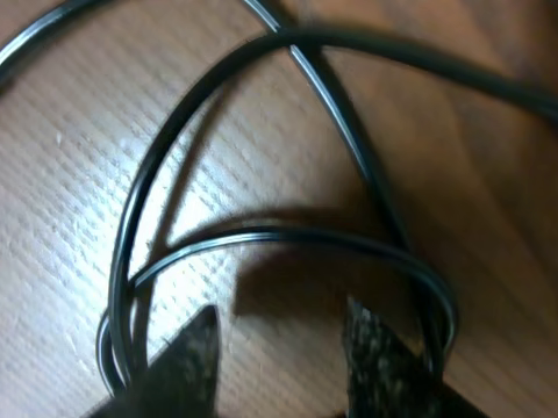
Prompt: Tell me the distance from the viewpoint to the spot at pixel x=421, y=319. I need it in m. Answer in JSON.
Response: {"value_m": 0.098}

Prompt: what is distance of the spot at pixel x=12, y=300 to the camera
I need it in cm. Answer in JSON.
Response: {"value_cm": 11.4}

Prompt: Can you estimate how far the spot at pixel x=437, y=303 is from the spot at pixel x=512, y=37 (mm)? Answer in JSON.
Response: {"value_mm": 63}

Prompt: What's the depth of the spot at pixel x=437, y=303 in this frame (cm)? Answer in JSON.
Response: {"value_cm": 9.6}

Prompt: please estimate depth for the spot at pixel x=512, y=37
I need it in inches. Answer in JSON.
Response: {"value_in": 3.1}

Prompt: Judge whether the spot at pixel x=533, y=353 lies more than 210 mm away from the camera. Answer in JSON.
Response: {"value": false}

